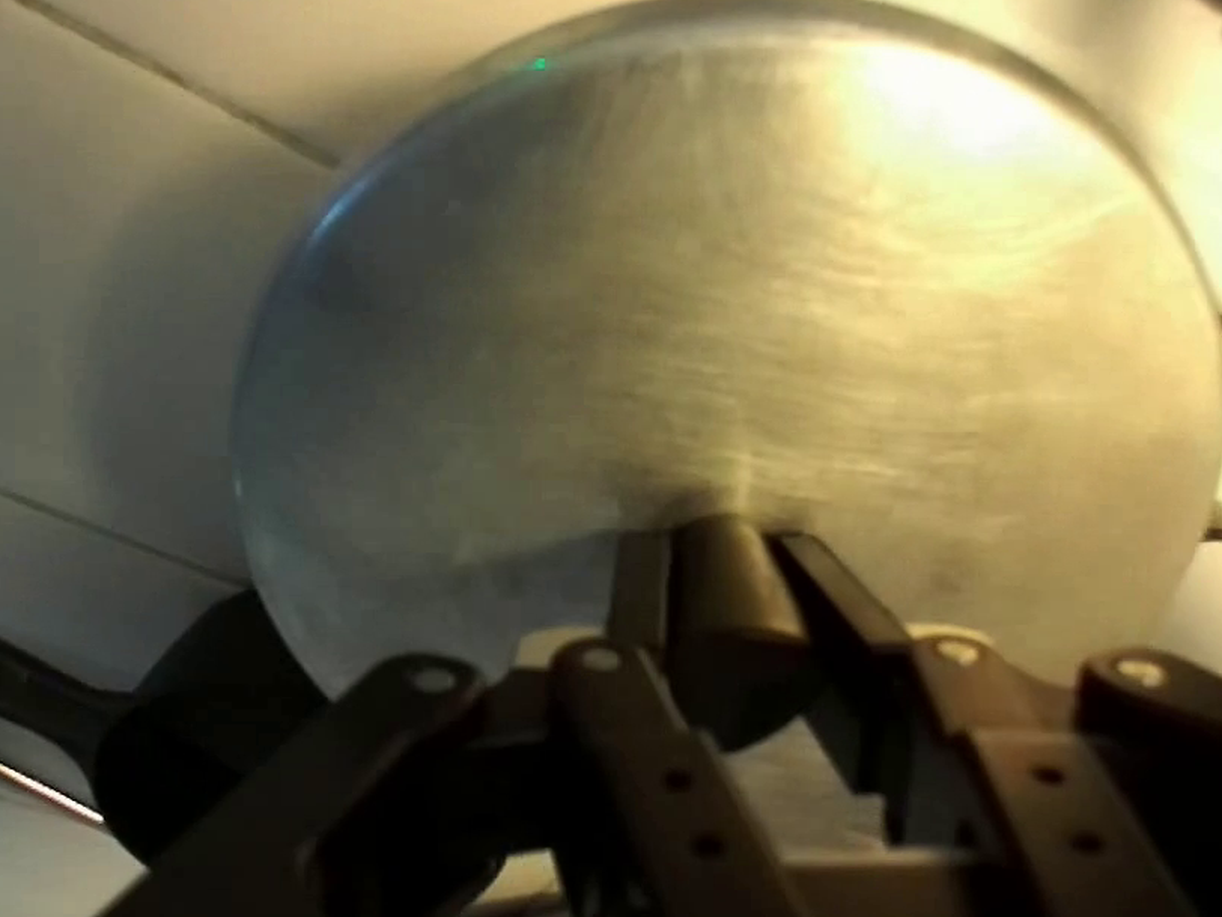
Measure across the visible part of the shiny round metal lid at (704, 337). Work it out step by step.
True size ~ 13.4 cm
Endpoints: (250, 346), (1217, 328)
Size in the image = sqrt((1217 - 250)**2 + (346 - 328)**2) = 967 px
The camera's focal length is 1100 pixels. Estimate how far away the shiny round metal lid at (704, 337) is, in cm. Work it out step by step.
Distance from the camera = focal length * true size / size in the image = 1100 * 13.4 / 967 = 15.2 cm
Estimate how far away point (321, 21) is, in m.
0.199
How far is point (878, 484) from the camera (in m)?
0.162
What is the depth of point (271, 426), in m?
0.165
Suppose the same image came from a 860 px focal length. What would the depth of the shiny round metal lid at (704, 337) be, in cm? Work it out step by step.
Distance from the camera = focal length * true size / size in the image = 860 * 13.4 / 967 = 11.9 cm
